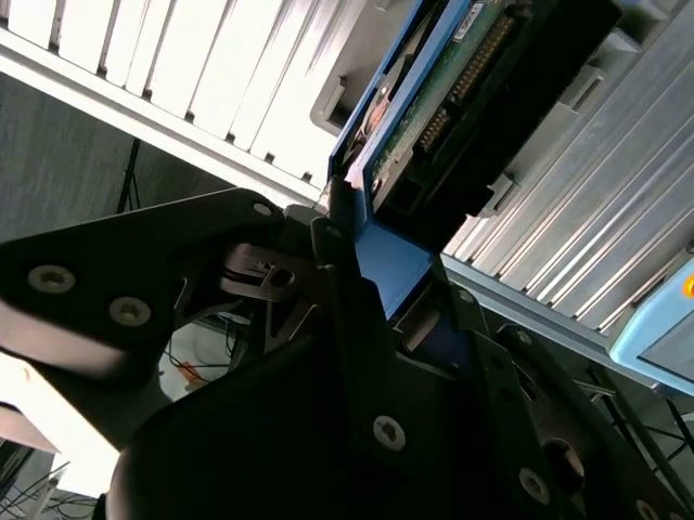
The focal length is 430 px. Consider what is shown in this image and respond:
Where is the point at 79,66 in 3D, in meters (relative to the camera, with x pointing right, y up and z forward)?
(-0.227, 0.163, 0.362)

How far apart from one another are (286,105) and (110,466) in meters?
0.359

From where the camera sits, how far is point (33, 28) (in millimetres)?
346

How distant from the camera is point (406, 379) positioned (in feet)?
0.271

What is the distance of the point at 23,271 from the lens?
6.6 centimetres

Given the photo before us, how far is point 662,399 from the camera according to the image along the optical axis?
1.729 m

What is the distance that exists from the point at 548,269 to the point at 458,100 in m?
0.413

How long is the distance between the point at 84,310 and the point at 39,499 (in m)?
2.255

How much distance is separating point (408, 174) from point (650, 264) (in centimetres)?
47.4

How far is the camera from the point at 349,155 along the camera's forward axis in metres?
0.209

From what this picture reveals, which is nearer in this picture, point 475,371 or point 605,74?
point 475,371

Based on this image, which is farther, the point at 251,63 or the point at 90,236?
the point at 251,63

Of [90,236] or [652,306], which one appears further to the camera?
[652,306]

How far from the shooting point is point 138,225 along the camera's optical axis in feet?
0.282

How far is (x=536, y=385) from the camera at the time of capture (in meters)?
0.107

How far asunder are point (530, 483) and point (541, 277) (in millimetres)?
448

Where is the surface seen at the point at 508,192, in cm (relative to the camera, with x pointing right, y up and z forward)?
(15.0, 6.0, 39.5)

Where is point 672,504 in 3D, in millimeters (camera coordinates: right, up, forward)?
(64, -48, 83)

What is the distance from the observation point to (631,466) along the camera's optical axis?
0.290 ft

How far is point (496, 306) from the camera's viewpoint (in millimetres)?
492

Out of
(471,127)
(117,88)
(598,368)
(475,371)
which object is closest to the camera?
(475,371)

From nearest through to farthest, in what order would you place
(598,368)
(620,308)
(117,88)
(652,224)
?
(117,88) < (652,224) < (620,308) < (598,368)

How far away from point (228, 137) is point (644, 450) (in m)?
1.716
